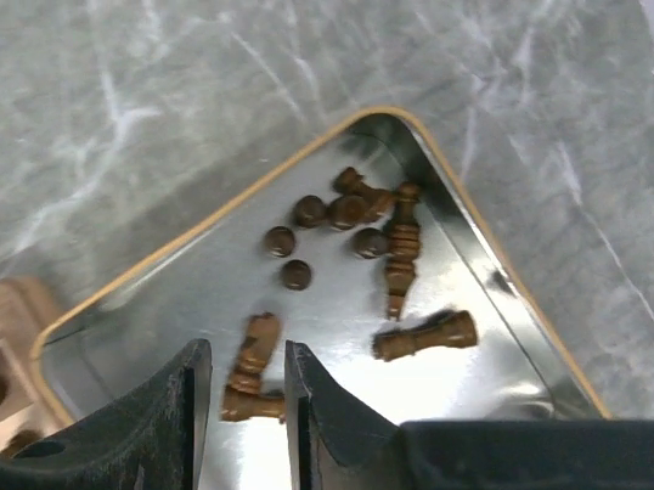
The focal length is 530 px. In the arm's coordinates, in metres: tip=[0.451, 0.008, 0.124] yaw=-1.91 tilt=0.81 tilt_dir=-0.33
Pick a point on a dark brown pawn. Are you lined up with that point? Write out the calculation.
Dark brown pawn: at (294, 274)
Spot straight below the gripper: (259, 317)
Offset right in the image ~ 0.016 m
Offset up in the image ~ 0.020 m
Image right, in the arm's axes = (cos(yaw), sin(yaw)) = (cos(-1.91), sin(-1.91)) = (-0.333, -0.943)
Image up, in the arm's axes = (-sin(yaw), cos(yaw)) = (0.943, -0.333)
Move = offset right * image right + offset up * image up = 0.016 * (-0.333, -0.943) + 0.020 * (0.943, -0.333) = (0.014, -0.022) m
New position = tip + move = (0.451, 0.008) + (0.014, -0.022) = (0.465, -0.014) m
Distance to move = sqrt(0.014**2 + (-0.022)**2) = 0.026 m
Lined up (within 0.02 m)? 0.026 >= 0.02, so no
